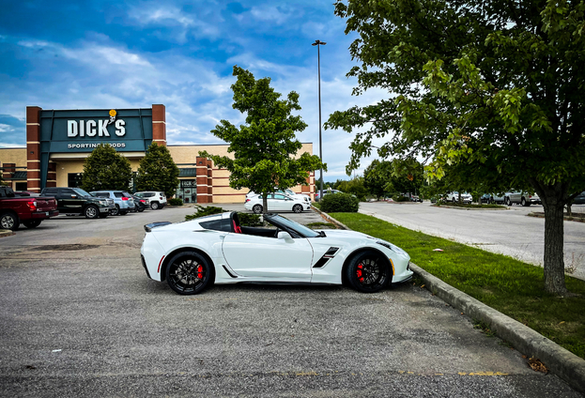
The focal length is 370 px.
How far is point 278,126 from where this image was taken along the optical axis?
48.6ft

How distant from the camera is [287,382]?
2.95m

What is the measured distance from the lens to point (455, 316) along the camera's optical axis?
4.57 m

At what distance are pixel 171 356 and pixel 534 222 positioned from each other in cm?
1832

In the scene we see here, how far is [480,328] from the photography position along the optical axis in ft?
13.7

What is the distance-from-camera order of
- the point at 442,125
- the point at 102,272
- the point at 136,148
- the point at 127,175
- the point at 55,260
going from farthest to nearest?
the point at 136,148 → the point at 127,175 → the point at 55,260 → the point at 102,272 → the point at 442,125

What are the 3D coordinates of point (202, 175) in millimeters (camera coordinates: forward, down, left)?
(49243, -3174, 11955)

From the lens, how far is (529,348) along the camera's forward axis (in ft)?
11.3

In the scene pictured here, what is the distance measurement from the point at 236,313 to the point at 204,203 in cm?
4628

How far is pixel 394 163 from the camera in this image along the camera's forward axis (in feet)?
17.2

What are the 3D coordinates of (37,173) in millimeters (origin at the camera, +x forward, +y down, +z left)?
(47887, -3323, 32890)

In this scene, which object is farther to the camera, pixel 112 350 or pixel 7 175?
pixel 7 175

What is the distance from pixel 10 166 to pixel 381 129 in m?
59.4

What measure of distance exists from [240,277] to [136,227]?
12776 mm

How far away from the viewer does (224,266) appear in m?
5.56

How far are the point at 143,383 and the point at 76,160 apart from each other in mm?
54543

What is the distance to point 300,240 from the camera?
5.62m

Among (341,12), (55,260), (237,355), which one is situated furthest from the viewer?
(55,260)

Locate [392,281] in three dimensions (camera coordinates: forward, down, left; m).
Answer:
(5.66, 1.26, -1.54)

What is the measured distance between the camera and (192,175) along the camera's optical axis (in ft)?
163

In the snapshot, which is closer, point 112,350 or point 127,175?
point 112,350

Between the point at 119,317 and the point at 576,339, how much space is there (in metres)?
4.93

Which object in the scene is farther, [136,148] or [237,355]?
[136,148]
